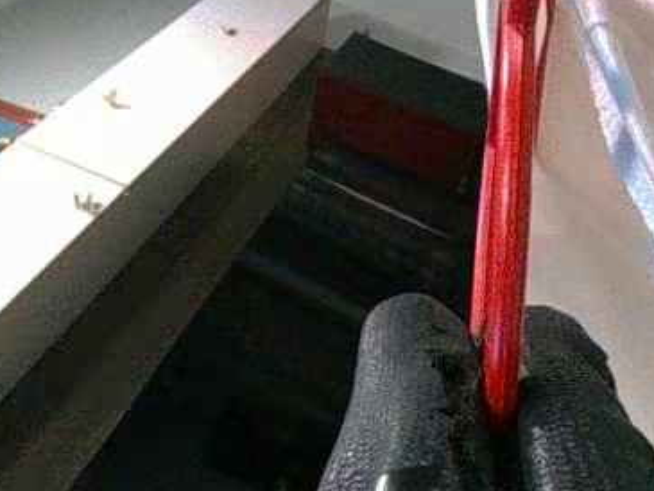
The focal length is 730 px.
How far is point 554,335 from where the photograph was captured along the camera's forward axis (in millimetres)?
78

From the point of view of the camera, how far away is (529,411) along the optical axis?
0.068 meters

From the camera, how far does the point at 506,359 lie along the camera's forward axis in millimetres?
69

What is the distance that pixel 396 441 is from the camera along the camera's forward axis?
0.062 m

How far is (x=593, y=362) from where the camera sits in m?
0.076

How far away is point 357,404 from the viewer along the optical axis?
7.1cm
